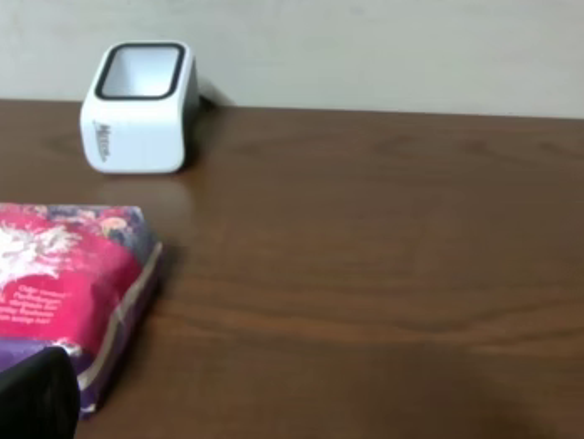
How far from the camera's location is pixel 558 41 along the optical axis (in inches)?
20.92

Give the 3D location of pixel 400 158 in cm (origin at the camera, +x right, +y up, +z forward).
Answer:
(10.3, 5.8, 50.3)

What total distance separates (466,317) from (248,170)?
246mm

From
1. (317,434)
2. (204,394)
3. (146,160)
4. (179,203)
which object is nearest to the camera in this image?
(317,434)

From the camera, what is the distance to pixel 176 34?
0.586 m

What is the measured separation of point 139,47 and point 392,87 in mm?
262

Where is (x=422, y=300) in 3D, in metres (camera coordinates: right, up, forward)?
(0.084, -0.052, 0.343)

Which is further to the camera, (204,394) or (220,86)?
(220,86)

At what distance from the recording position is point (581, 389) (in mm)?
279

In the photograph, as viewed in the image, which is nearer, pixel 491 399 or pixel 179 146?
pixel 491 399

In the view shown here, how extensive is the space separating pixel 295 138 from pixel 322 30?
119 mm

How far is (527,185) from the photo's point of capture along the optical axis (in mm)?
452

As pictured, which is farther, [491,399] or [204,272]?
[204,272]

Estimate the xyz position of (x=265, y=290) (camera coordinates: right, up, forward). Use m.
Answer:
(-0.016, -0.046, 0.360)

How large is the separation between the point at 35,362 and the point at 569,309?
0.322 metres

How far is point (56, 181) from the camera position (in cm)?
49.3

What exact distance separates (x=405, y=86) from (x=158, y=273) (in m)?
0.354

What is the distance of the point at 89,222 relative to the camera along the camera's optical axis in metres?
0.333

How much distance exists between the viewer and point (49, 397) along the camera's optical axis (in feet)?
0.293

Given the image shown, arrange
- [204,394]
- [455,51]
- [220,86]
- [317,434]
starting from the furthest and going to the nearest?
[220,86] > [455,51] > [204,394] > [317,434]

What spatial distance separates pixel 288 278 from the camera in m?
0.368

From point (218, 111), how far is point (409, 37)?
0.223m

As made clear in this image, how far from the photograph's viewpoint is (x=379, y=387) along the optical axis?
0.291 m
